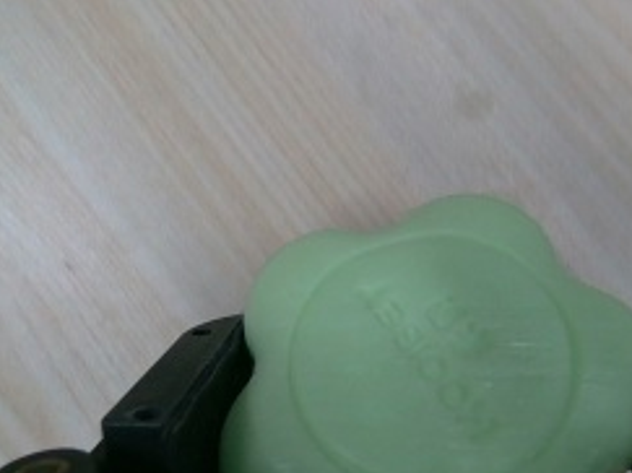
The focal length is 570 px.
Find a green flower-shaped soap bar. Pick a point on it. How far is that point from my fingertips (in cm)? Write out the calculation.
Where the fingertips would meet: at (423, 341), depth ≈ 11.2 cm
Green flower-shaped soap bar: at (451, 404), depth ≈ 6.9 cm
Ahead = object depth − fingertip depth = 6.9 − 11.2 = -4.3 cm
Right of the fingertips ≈ 0.0 cm
Down from the fingertips ≈ 0.5 cm
Total distance = √(ahead² + right² + down²) = √((-4.3)² + 0.0² + 0.5²) = 4.3 cm
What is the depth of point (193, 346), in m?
0.081
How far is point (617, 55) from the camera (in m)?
0.129
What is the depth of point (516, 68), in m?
0.127
